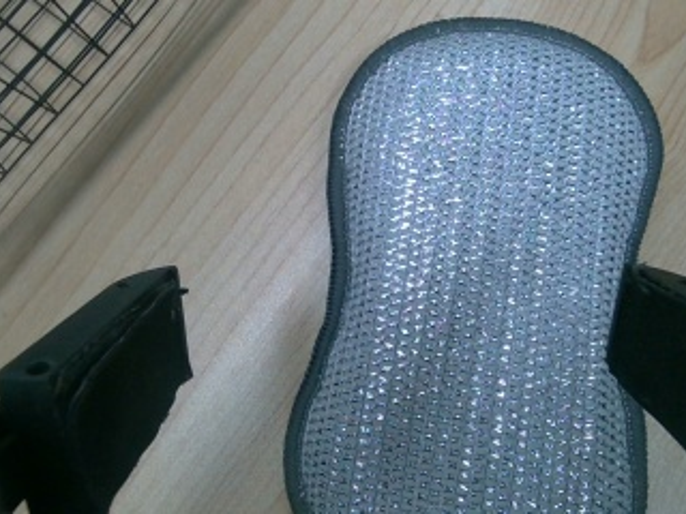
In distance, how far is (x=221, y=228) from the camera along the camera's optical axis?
156 mm

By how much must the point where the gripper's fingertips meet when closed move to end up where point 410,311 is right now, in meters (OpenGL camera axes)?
(0.009, -0.008, -0.021)

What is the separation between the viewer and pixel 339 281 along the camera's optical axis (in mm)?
139

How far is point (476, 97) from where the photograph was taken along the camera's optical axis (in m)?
0.139

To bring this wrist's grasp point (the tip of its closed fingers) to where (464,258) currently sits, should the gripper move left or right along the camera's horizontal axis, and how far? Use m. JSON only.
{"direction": "right", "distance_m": 0.024}

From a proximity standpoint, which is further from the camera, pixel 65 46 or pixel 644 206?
pixel 65 46

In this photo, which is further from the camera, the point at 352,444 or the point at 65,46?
the point at 65,46

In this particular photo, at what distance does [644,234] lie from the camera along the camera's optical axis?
0.143 meters

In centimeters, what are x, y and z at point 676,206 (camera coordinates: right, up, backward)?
(10.4, 1.6, -14.4)

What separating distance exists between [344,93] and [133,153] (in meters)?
0.076

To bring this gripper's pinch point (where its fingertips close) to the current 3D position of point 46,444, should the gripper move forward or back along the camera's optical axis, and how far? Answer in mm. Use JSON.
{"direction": "back", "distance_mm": 56}

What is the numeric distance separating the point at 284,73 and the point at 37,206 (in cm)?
9.8

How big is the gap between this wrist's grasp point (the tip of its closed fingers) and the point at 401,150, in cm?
4.8

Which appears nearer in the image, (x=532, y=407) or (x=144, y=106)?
(x=532, y=407)

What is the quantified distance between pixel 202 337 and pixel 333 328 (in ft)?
0.148

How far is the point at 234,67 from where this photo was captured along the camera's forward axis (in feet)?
0.534

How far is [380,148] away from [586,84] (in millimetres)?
65

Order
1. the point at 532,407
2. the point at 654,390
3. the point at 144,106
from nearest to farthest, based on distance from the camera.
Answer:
the point at 654,390 → the point at 532,407 → the point at 144,106

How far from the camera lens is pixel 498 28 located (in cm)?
14.3

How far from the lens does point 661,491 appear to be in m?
0.133

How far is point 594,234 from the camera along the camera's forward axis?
13.3 cm

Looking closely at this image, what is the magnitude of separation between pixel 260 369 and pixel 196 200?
0.199 ft

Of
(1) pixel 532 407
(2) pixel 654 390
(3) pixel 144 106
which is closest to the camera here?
(2) pixel 654 390

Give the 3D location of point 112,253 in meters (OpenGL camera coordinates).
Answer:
(-0.078, 0.001, -0.158)

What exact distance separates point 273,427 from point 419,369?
51 millimetres

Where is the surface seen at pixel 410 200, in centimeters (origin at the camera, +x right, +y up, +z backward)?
(2.0, 1.7, -13.8)

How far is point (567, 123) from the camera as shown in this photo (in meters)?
0.137
